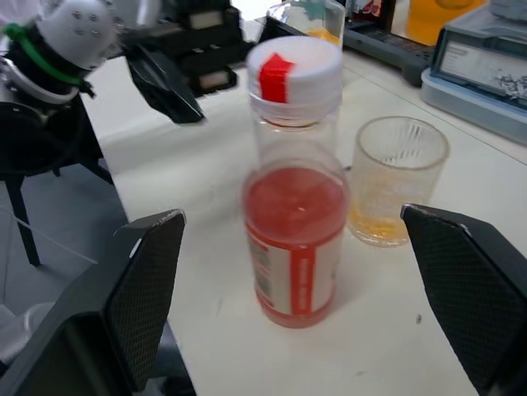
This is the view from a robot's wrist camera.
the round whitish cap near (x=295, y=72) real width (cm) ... 3.5
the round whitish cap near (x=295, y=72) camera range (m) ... 0.113
